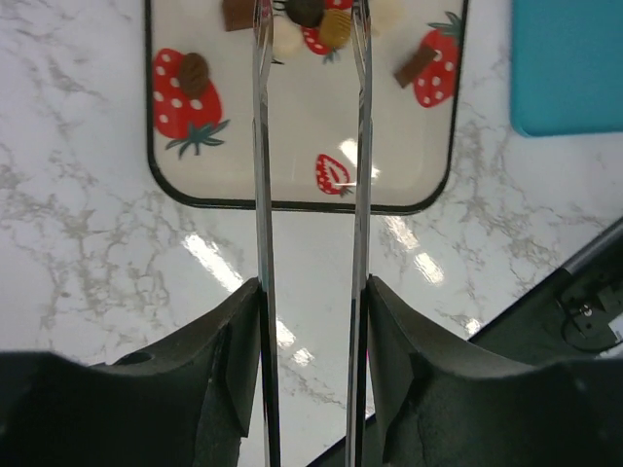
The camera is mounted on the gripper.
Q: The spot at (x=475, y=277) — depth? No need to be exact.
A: 39 centimetres
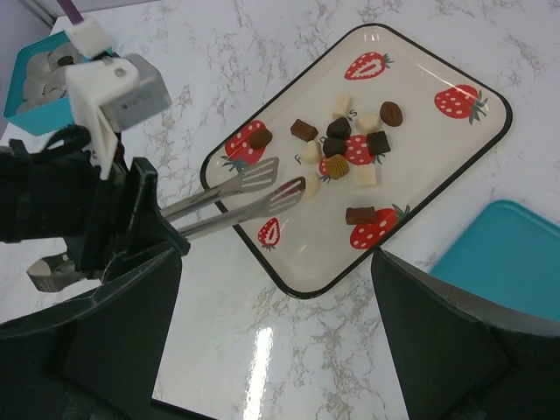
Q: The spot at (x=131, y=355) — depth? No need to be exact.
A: 10 centimetres
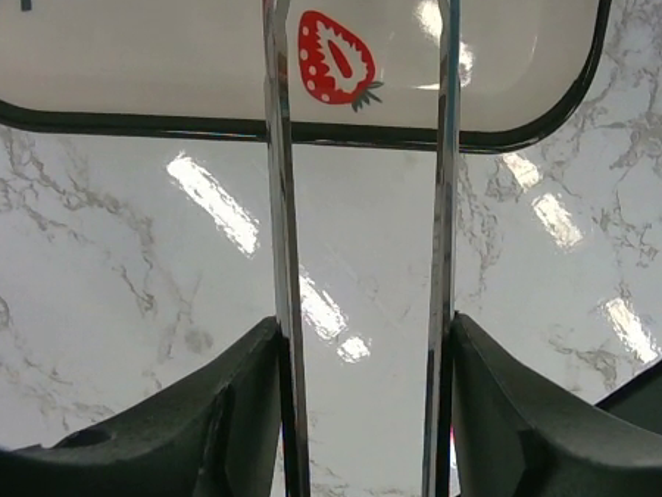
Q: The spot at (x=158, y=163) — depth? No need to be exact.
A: 26 centimetres
